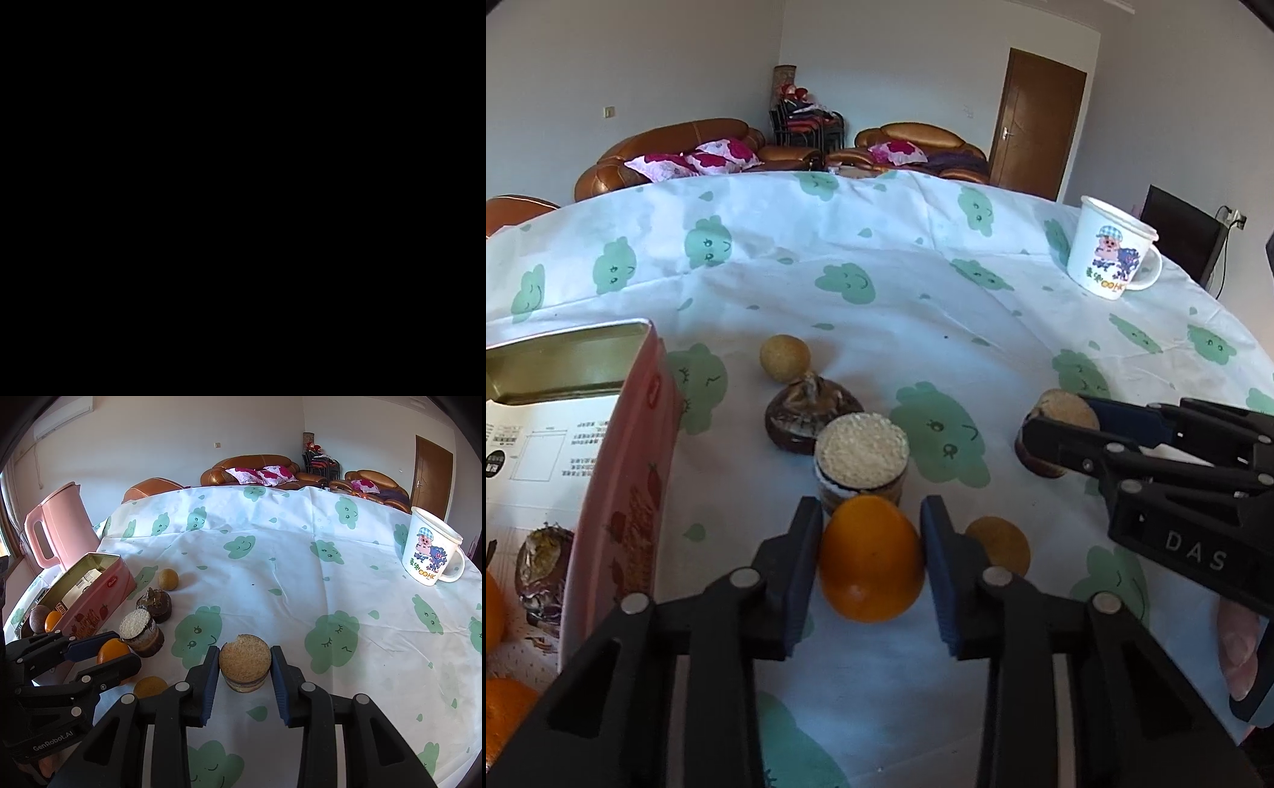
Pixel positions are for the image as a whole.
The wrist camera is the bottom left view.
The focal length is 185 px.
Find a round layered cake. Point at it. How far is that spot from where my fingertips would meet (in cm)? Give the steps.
Where the fingertips would meet: pixel (244, 654), depth ~ 12.9 cm
Round layered cake: pixel (244, 666), depth ~ 10.6 cm
Forward = object depth - fingertip depth = 10.6 - 12.9 = -2.3 cm
Right of the fingertips ~ 0.0 cm
Down from the fingertips ~ 0.1 cm
Total distance = sqrt(forward**2 + right**2 + down**2) = sqrt((-2.3)**2 + 0.0**2 + 0.1**2) = 2.3 cm
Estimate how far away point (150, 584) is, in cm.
21.4
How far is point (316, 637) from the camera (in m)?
0.143
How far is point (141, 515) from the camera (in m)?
0.359
